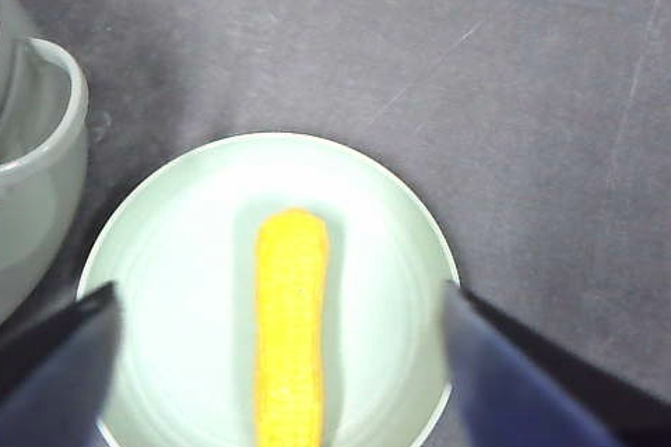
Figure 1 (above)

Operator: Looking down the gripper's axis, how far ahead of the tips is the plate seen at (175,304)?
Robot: Approximately 18.6 cm.
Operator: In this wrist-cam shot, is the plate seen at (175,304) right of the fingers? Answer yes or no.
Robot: No
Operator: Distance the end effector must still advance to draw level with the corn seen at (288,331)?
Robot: 14.2 cm from the fingertips.
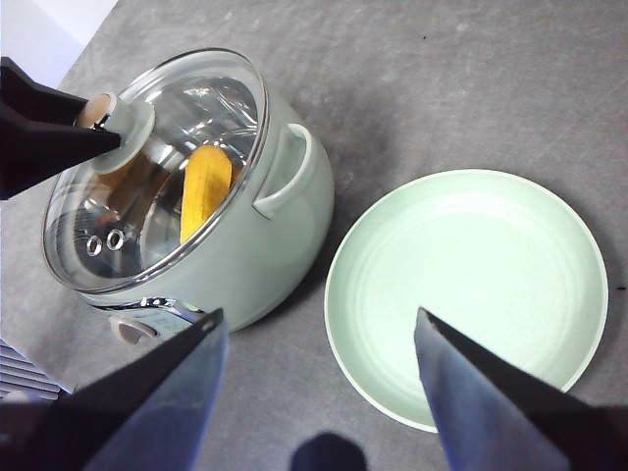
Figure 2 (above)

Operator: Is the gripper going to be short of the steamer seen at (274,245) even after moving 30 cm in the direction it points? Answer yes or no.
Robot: No
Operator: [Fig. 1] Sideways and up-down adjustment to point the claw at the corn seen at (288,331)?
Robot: 0.4 cm right and 10.9 cm down.
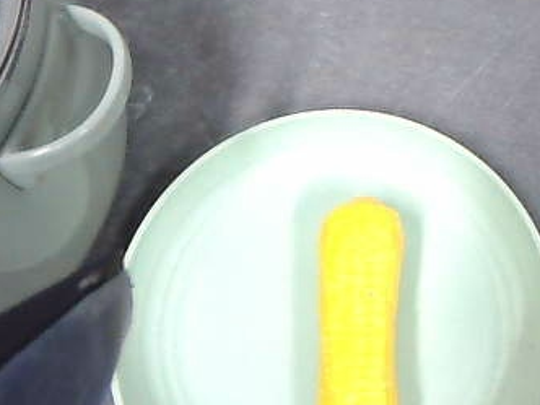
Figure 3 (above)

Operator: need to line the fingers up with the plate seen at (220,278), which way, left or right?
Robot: left
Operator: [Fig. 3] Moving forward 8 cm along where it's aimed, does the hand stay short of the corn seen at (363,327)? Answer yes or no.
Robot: Yes
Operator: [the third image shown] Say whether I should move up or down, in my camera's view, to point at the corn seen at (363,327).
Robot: Down, in the image.
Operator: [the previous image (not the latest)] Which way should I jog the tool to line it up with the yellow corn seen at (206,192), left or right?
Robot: Easy: left.
